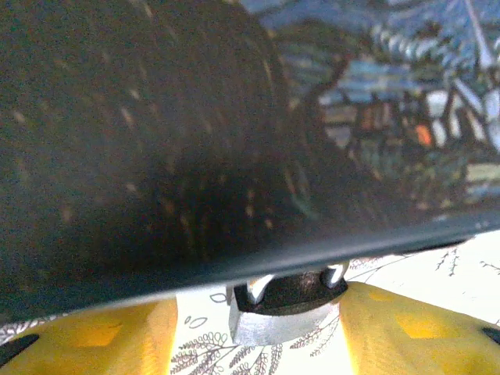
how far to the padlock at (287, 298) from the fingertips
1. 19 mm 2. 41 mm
1
